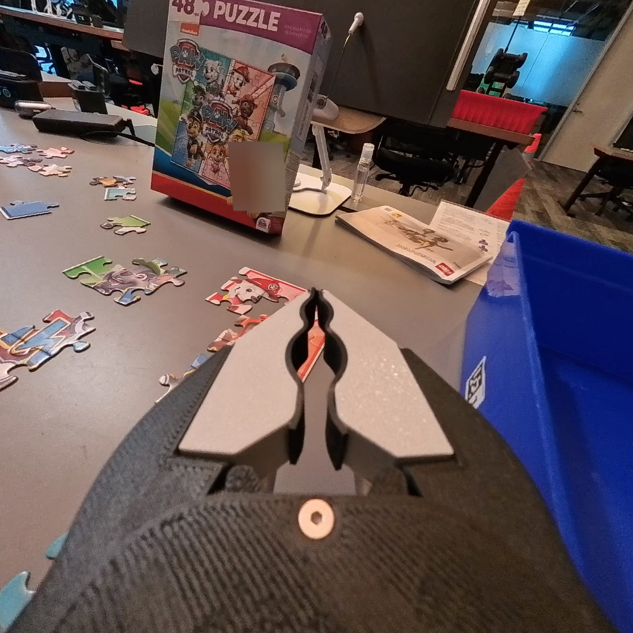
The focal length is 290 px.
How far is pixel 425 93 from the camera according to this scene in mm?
312

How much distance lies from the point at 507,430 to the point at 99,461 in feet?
0.66

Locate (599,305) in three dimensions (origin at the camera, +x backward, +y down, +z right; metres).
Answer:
(-0.255, -0.010, 0.250)

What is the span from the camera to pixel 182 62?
0.33 metres

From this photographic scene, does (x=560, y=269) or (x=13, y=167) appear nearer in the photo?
(x=560, y=269)

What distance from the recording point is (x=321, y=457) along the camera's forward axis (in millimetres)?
177

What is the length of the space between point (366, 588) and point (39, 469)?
0.19 m

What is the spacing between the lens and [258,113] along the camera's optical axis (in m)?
0.32

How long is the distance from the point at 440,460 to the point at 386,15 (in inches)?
16.96

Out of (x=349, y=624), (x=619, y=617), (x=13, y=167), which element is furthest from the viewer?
(x=13, y=167)

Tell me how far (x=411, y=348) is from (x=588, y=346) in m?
0.17

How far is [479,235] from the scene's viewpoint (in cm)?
48.9

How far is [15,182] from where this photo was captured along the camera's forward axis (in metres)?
0.37

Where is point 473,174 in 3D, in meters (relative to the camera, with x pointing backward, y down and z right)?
(-3.533, -1.727, 1.919)

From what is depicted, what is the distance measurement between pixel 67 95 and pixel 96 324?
898mm

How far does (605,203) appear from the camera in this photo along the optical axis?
11.635ft

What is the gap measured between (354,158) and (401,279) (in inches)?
150.53

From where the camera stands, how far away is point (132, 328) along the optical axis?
0.751 feet

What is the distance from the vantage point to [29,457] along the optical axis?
0.15 meters

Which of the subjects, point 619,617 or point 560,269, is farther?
point 560,269

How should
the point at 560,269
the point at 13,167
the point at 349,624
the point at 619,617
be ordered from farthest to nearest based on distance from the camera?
the point at 13,167 > the point at 560,269 > the point at 619,617 > the point at 349,624

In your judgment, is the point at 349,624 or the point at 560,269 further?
the point at 560,269

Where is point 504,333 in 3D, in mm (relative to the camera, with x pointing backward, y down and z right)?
(-166, 10, 109)
